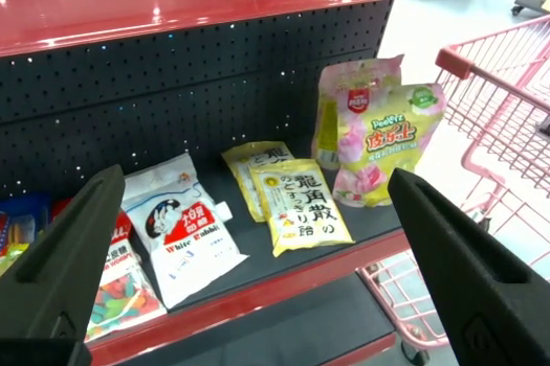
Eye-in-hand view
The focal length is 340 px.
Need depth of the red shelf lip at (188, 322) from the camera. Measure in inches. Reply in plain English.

The red shelf lip at (188, 322) has a depth from the camera of 19.0 inches.

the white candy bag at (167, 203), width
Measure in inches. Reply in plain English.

The white candy bag at (167, 203) measures 4.9 inches across.

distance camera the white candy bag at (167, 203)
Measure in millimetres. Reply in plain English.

Relative to the camera, the white candy bag at (167, 203) sits at a depth of 540 millimetres.

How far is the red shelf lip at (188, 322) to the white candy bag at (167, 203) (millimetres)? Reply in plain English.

A straight line from the red shelf lip at (188, 322) to the white candy bag at (167, 203) would be 180 millimetres long.

